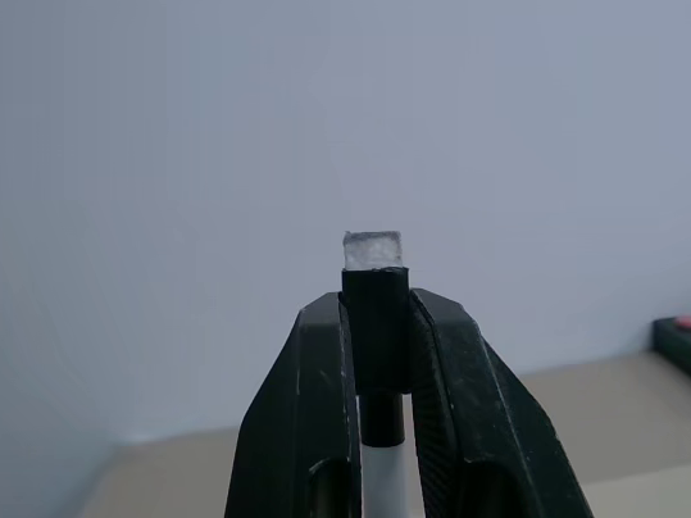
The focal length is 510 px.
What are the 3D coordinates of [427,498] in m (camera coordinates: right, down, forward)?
(0.012, 0.035, 0.072)

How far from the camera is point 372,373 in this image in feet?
0.31

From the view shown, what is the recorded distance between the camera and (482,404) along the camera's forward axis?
0.07 metres

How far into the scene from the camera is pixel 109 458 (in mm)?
596

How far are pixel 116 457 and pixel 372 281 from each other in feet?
1.99

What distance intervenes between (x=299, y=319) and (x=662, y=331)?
671 millimetres

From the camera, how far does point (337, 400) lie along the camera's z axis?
0.07 meters

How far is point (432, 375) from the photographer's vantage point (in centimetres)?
7.2

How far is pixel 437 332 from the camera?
0.257 ft

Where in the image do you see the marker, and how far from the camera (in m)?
(380, 468), 0.100 m

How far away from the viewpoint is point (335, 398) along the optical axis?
6.6cm

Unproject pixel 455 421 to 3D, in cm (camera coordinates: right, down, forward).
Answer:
(1.4, 2.0, 6.3)

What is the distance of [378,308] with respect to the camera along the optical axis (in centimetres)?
9.5
